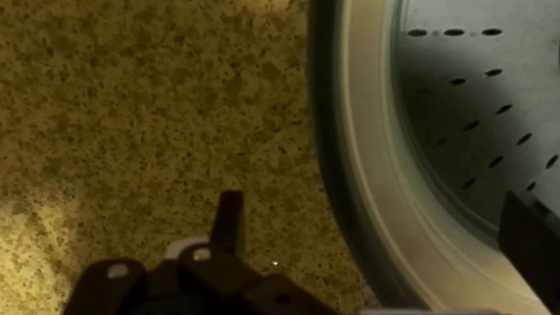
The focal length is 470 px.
Estimate how far from the lens the spot at <354, 30> is. Give it in mm. Just the number.
Answer: 128
Guess how far the spot at <196, 73> is from the lens. Give it in mm. Just the number.
Answer: 225
Looking at this photo, what's the depth of the spot at <535, 52> in mm? Just the number.
Answer: 186
Please tell me the depth of the spot at <222, 149> as seen from the camera. Give it in mm. Just the number.
Answer: 233
What's the camera depth reading for the spot at <110, 277> in mm? Just the number.
Answer: 105
